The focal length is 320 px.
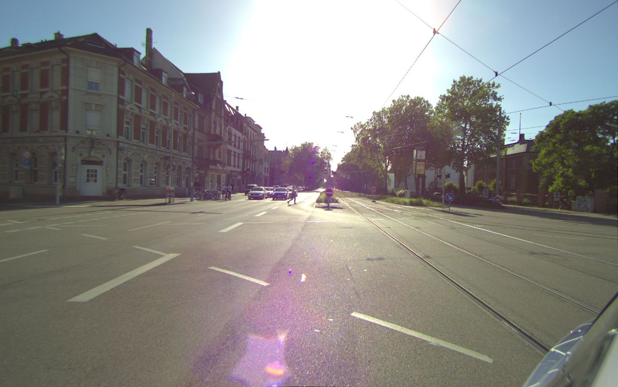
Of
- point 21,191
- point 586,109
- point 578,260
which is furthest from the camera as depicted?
point 586,109

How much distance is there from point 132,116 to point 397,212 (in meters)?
24.0

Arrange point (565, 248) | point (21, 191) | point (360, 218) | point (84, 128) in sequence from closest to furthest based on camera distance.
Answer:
point (565, 248) < point (360, 218) < point (21, 191) < point (84, 128)

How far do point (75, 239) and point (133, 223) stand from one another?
3292mm

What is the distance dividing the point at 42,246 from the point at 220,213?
965cm

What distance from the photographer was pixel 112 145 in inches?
1024

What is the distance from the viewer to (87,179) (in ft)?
83.2

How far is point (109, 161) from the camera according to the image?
2594 centimetres

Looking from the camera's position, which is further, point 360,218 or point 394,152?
point 394,152

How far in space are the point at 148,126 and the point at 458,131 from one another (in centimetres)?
3807

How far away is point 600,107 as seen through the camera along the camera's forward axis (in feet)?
122

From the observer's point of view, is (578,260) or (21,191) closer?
(578,260)

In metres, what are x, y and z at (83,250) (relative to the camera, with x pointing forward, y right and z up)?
(6.70, -4.64, -1.23)

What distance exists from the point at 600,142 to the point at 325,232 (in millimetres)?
40667

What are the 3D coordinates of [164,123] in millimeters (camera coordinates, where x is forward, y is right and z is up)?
(33702, -14792, 6774)

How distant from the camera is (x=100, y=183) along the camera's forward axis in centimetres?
2588

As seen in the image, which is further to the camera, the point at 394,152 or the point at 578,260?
the point at 394,152

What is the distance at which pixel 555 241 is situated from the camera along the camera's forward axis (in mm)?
9880

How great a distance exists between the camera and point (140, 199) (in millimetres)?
26111

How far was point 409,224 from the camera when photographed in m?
13.5

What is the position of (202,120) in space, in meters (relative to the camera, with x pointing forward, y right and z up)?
(45.01, -14.44, 9.38)

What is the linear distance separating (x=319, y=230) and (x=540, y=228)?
32.1ft

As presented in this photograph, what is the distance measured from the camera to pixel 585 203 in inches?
1461
